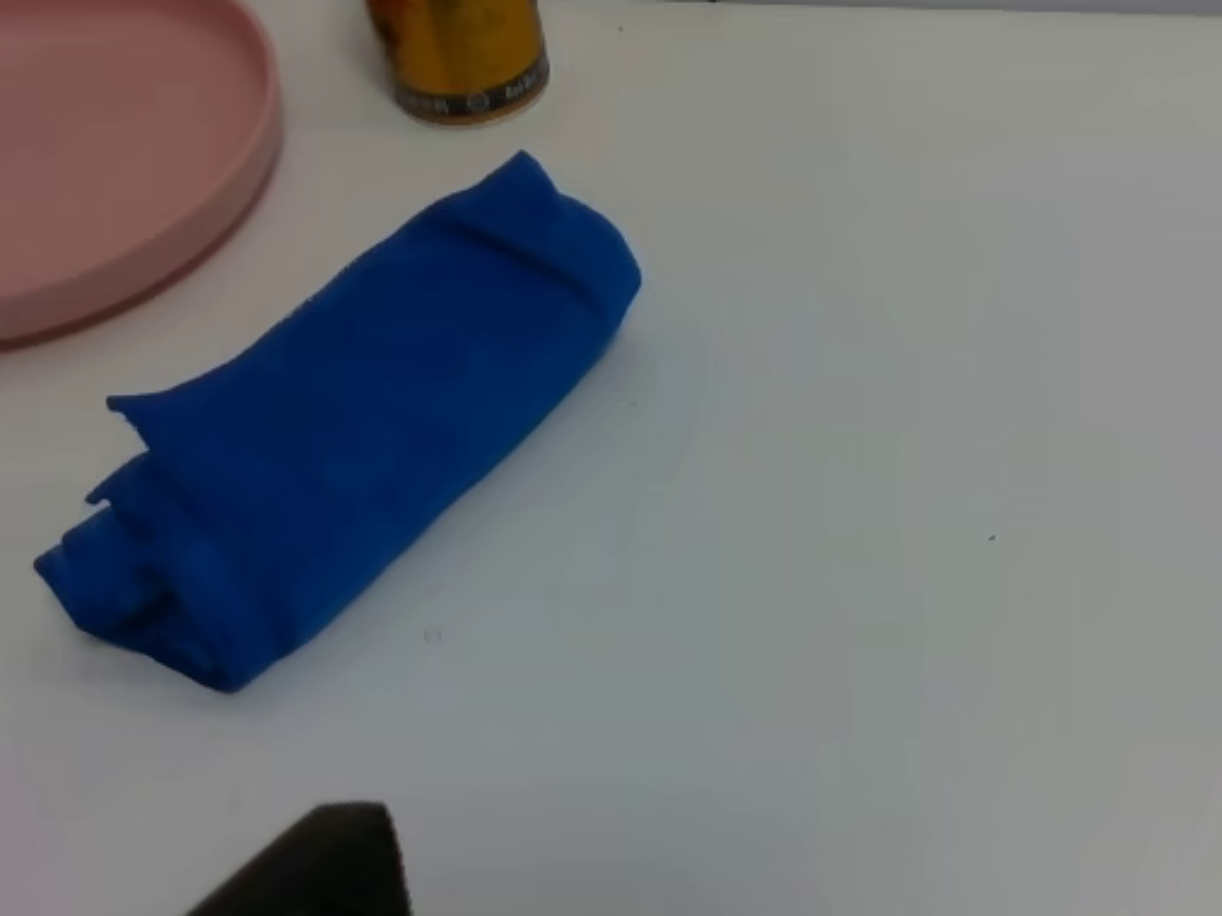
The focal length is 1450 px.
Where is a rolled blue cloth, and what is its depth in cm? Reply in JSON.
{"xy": [341, 485], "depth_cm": 42.7}
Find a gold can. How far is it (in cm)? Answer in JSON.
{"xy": [461, 37], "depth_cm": 56.0}
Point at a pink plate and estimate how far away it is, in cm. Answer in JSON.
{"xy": [97, 172], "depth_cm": 57.4}
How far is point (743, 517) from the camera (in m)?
0.461
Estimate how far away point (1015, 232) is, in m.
0.540
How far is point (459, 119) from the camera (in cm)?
58.9
